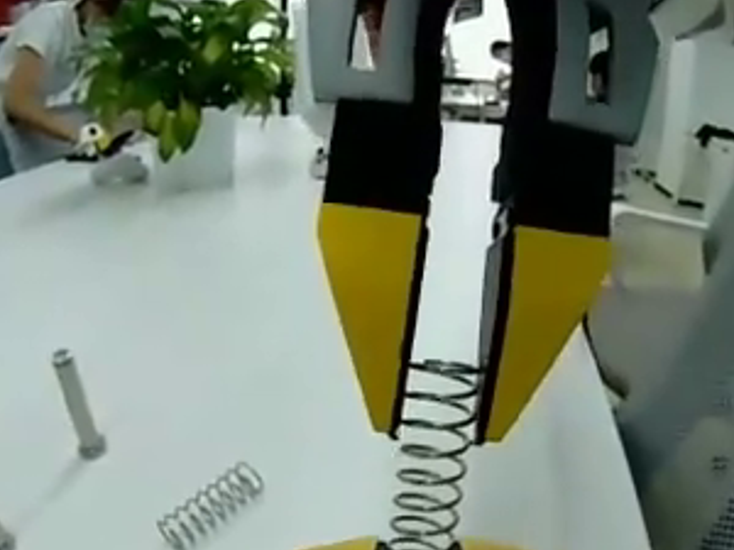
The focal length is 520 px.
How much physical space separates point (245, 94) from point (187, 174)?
0.155m

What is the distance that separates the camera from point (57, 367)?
0.214 meters

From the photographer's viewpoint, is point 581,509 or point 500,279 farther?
point 581,509

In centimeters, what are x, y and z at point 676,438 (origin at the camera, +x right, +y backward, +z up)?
(16.6, -23.4, -8.8)

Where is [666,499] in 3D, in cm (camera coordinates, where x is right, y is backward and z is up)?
(15.7, -22.3, -11.9)

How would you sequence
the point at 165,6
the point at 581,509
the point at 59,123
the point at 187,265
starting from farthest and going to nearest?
the point at 59,123 > the point at 165,6 > the point at 187,265 > the point at 581,509

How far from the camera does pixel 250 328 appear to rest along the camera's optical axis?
0.369 metres

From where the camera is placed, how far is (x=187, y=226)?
61.1 centimetres

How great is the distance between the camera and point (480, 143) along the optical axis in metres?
1.329

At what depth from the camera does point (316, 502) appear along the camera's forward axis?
21.6cm

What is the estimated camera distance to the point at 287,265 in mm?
483

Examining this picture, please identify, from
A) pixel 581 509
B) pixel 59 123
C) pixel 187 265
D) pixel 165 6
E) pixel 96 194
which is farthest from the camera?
pixel 59 123

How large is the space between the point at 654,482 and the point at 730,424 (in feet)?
0.188

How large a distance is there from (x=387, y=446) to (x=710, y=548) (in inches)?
6.71

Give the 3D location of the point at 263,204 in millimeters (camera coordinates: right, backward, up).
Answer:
(-144, -700, 98)

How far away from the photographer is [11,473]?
21.5 cm

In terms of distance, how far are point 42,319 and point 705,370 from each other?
48.0cm

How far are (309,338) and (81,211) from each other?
21.62 inches

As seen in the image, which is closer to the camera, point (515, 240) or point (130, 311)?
point (515, 240)

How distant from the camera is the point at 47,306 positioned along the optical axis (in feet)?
1.317

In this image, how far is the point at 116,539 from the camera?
0.187 meters

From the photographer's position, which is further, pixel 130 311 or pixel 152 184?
pixel 152 184

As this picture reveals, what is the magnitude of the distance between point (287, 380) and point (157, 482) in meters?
0.108
